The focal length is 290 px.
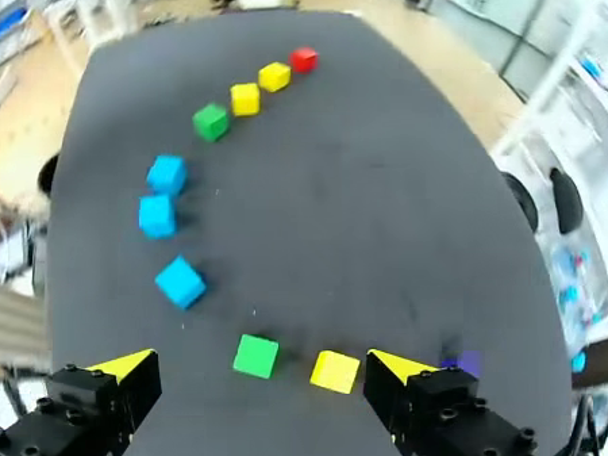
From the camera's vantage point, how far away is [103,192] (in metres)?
0.279

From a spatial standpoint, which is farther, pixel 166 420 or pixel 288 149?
pixel 288 149

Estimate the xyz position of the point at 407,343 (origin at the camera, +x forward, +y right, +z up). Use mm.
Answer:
(259, 107, -113)

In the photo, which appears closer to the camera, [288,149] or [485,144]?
[288,149]

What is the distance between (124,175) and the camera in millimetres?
294

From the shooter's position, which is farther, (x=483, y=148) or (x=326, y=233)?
(x=483, y=148)

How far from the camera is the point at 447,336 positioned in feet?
0.881

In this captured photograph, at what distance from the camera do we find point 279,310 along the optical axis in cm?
25.4

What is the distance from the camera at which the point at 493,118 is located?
1.916 m

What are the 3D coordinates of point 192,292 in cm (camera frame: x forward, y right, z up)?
(22.4, -9.4, -5.4)

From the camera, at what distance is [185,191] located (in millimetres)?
295

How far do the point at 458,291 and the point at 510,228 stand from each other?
168 mm

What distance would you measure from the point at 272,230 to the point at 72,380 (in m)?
0.243

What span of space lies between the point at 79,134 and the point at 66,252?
0.202m

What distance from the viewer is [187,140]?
1.079ft

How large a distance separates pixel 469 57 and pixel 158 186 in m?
3.673

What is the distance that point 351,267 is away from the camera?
285 millimetres

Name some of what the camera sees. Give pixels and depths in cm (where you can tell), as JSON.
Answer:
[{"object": "green cube", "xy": [256, 357], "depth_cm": 20.4}, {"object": "purple cube", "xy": [461, 366]}]
